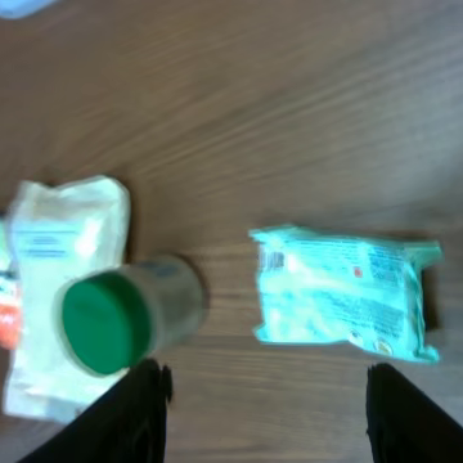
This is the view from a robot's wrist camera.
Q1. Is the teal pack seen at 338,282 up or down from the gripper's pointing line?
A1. Down

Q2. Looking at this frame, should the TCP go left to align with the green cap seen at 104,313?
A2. Yes

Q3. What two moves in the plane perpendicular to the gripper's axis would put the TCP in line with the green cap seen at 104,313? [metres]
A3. Left 0.11 m, down 0.09 m

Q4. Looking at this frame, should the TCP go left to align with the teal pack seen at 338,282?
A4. No

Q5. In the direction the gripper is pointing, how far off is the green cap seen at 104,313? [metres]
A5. About 0.14 m

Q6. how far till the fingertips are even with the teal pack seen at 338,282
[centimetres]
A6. About 15 cm

